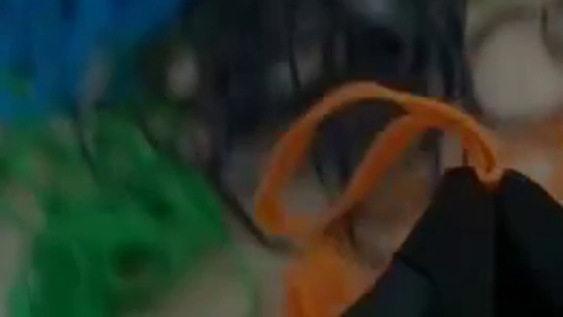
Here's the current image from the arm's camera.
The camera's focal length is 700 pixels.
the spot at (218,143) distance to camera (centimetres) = 20.7
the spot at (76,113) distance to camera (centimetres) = 22.0
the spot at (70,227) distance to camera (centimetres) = 19.1
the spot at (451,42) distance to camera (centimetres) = 20.5
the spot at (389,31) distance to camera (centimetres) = 20.9
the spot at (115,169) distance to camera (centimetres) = 20.7
